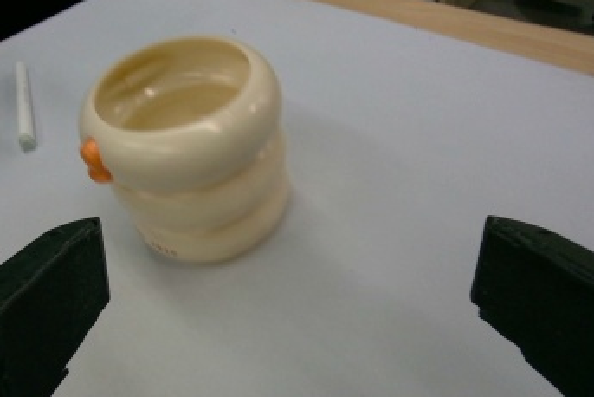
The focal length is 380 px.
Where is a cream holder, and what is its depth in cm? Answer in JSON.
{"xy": [184, 137], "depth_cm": 15.7}
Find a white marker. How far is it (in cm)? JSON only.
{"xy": [26, 129], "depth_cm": 32.4}
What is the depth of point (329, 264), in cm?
22.0
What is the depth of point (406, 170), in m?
0.256
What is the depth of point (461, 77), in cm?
30.7
